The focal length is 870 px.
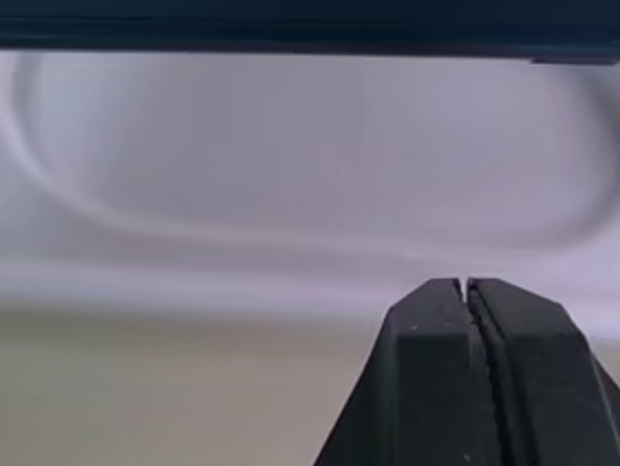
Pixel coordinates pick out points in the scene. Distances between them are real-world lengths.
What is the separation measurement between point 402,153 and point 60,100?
2.80 inches

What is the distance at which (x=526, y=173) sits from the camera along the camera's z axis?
0.611ft

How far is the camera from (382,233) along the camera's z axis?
0.592 feet

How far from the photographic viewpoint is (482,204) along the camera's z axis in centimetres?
18.3

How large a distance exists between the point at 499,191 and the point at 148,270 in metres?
0.075

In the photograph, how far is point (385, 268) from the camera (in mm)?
179

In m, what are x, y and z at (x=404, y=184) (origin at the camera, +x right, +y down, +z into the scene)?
(0.020, -0.010, 0.184)

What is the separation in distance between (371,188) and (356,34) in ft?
0.316

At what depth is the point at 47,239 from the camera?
174mm

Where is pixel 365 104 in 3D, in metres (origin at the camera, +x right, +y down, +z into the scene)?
(0.012, -0.028, 0.188)

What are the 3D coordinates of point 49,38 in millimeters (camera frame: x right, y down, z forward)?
(-27, -20, 93)

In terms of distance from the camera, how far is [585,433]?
65 millimetres

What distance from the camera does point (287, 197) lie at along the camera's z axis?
0.181m

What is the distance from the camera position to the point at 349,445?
0.234 feet

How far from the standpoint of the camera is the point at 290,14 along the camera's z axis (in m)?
0.087
